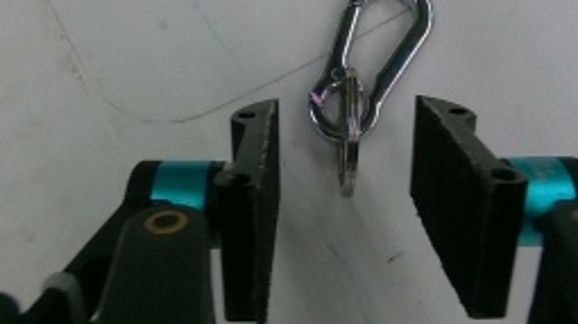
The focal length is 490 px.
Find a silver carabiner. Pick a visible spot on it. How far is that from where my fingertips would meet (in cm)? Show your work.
Where the fingertips would meet: pixel (335, 150), depth ≈ 11.2 cm
Silver carabiner: pixel (338, 82), depth ≈ 13.0 cm
Forward = object depth − fingertip depth = 13.0 − 11.2 = 1.8 cm
Right of the fingertips ≈ 0.2 cm
Down from the fingertips ≈ -1.7 cm
Total distance = √(forward² + right² + down²) = √(1.8² + 0.2² + (-1.7)²) = 2.5 cm
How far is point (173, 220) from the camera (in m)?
0.070
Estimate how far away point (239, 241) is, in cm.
7.1
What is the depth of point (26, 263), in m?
0.126
